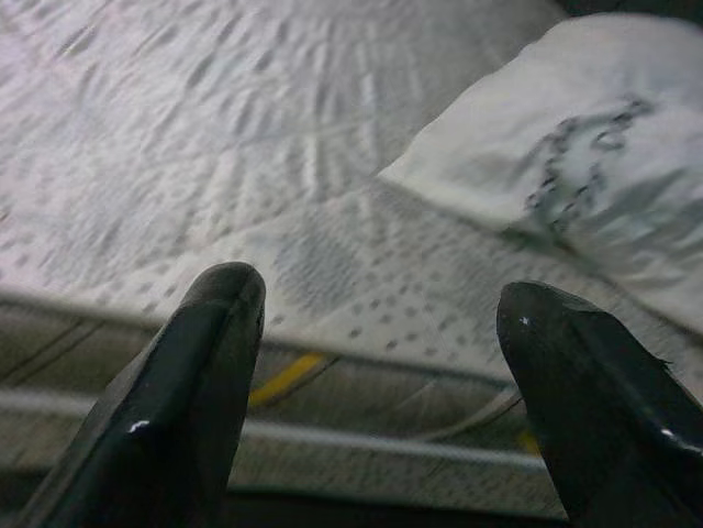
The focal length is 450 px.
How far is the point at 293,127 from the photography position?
46.0 cm

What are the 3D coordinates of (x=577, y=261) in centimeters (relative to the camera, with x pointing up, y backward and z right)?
(0.4, -42.4, 20.8)

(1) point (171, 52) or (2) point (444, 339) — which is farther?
(1) point (171, 52)

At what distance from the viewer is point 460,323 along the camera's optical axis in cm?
32.9

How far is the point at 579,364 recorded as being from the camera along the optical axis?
0.070 metres

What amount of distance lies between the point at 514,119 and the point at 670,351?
0.239m

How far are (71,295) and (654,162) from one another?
426 mm

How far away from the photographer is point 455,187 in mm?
418

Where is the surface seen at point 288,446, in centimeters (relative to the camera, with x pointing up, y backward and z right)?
(-12.8, -31.7, -5.0)

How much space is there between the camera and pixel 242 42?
56.9cm

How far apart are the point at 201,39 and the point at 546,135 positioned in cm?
42.8

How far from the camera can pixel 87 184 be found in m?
0.332

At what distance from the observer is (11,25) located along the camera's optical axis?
0.465 metres

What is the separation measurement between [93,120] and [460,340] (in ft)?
1.180

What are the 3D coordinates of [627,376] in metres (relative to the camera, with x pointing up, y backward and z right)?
(-0.016, -0.063, 0.038)

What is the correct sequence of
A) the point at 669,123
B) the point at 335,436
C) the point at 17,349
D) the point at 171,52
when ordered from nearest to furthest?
the point at 17,349, the point at 335,436, the point at 669,123, the point at 171,52

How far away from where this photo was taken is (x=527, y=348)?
0.089 meters

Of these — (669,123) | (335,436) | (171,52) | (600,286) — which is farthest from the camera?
(171,52)

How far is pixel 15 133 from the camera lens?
0.351m

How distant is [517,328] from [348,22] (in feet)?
2.484

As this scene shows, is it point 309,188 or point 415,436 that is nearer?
point 415,436

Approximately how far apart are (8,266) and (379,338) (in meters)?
0.235

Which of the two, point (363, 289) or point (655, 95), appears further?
point (655, 95)
